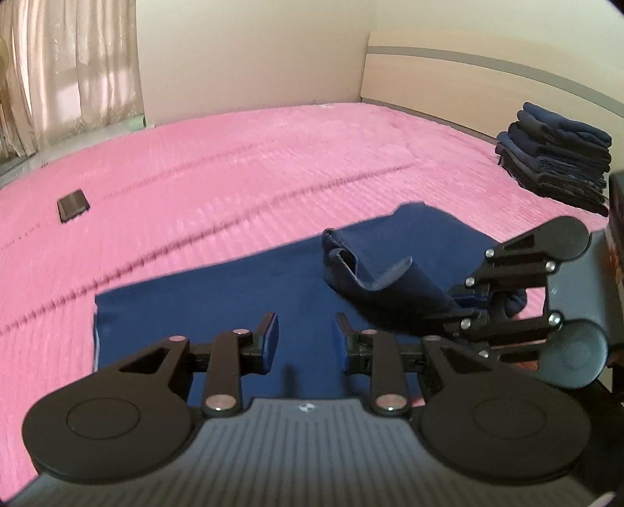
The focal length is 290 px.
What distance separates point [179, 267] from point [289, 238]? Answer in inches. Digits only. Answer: 5.5
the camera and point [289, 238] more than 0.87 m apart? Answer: Nope
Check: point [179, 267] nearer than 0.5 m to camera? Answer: Yep
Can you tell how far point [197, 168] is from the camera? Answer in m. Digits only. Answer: 0.578
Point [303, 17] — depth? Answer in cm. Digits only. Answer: 109.2
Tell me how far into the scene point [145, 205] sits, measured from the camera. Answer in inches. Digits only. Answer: 17.6
